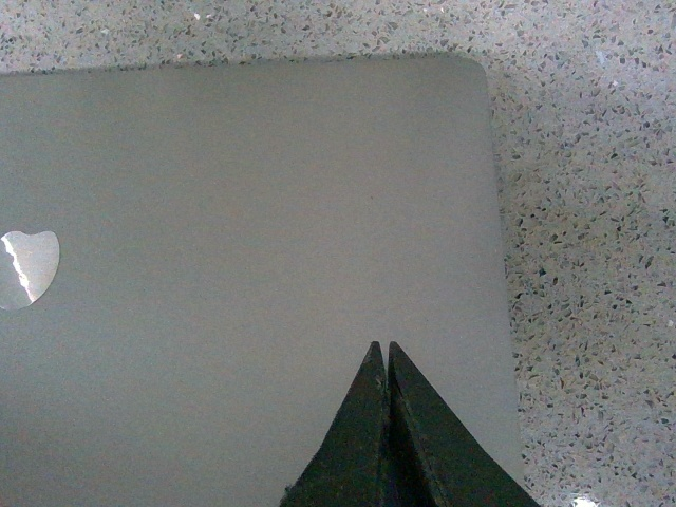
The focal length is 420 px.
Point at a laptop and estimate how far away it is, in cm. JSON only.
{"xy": [261, 221], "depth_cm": 17.4}
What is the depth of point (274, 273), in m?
0.17
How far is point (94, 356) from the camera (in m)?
0.18
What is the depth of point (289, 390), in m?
0.17
